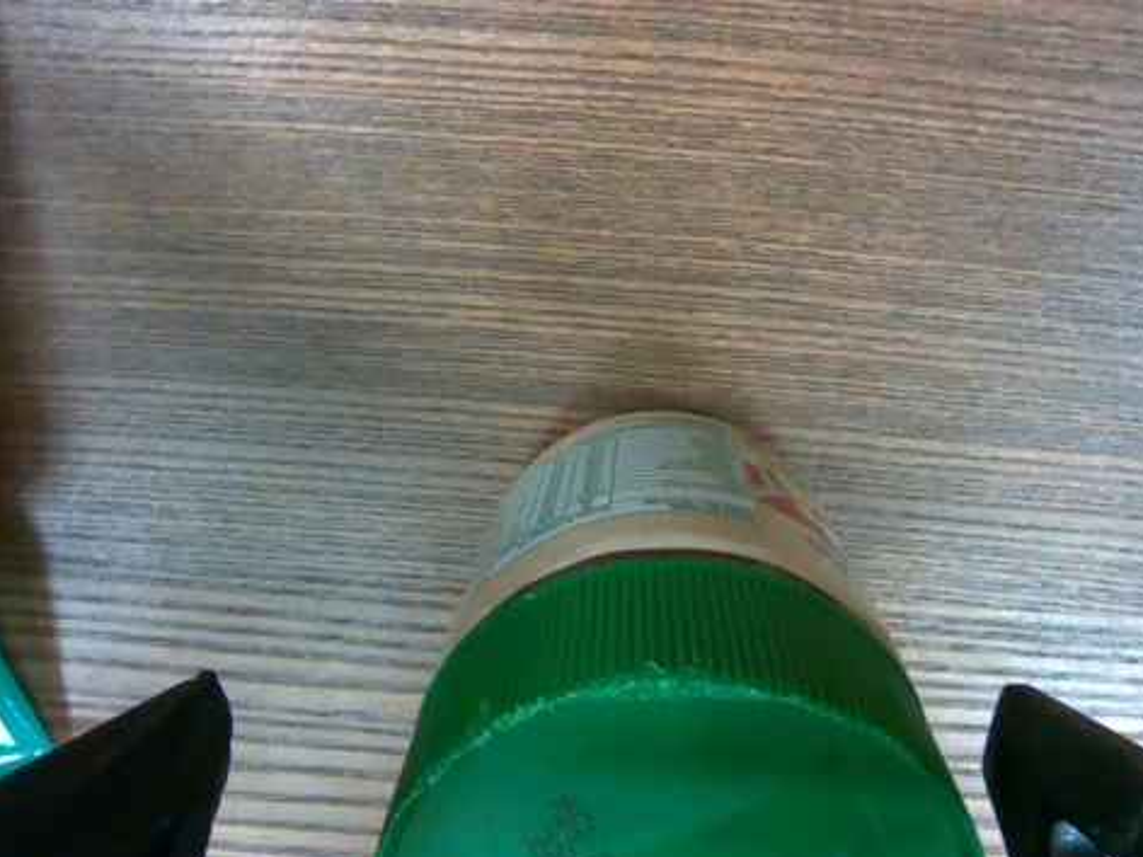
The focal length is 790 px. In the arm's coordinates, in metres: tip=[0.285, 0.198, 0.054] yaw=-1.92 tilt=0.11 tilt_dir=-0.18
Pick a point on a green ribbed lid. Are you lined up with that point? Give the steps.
Green ribbed lid: at (671, 725)
Going straight down, the gripper lands at: (605, 722)
Offset right in the picture ≈ 0.006 m
Offset up in the picture ≈ 0.015 m
Picture right, in the arm's axes = (cos(yaw), sin(yaw)) = (cos(-1.92), sin(-1.92)) = (-0.342, -0.940)
Picture up, in the arm's axes = (-sin(yaw), cos(yaw)) = (0.940, -0.342)
Move = offset right · picture right + offset up · picture up = 0.006 · (-0.342, -0.940) + 0.015 · (0.940, -0.342) = (0.012, -0.011) m
New position = tip + move = (0.285, 0.198) + (0.012, -0.011) = (0.297, 0.187) m
Length of the move = √(0.012² + (-0.011)²) = 0.016 m
Lined up (within 0.02 m)? 0.016 < 0.02, so yes
